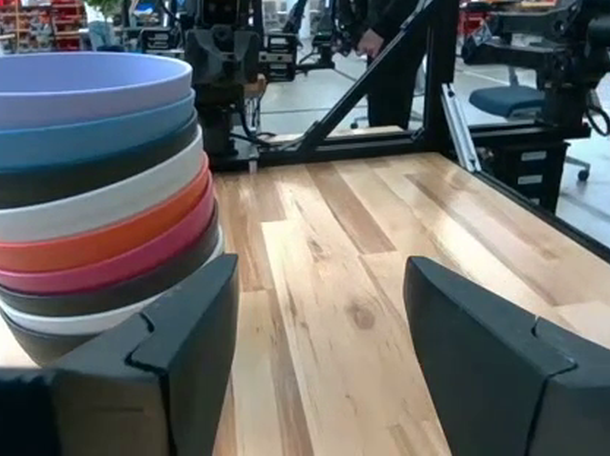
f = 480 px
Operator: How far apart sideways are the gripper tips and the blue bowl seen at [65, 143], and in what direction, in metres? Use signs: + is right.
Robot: -0.114
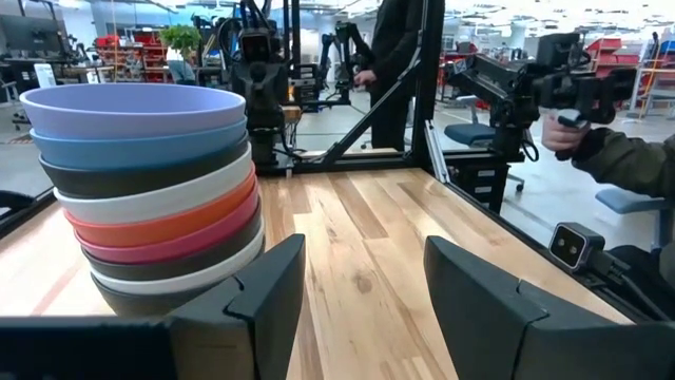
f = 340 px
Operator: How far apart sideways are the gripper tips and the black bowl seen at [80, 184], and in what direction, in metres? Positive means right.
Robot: -0.173
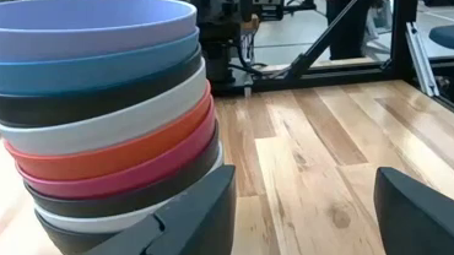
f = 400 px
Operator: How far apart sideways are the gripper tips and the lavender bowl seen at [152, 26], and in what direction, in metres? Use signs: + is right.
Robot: -0.085
